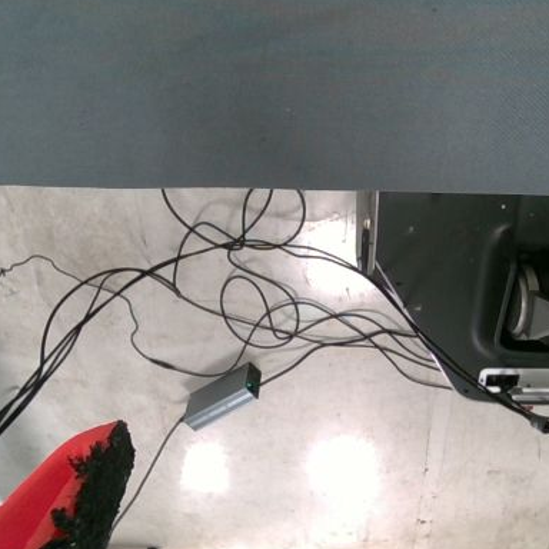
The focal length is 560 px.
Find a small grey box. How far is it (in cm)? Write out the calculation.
Location: (238, 388)
Endpoints: (185, 416), (260, 375)
Apparent size = sqrt((260 - 185)^2 + (416 - 375)^2) = 85 px
Real size ≈ 21.8 cm
Distance from the camera = focal length * real size / apparent size = 560 * 21.8 / 85 = 143.6 cm
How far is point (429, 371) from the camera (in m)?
1.434
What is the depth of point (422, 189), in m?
0.217
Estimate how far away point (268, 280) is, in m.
1.283
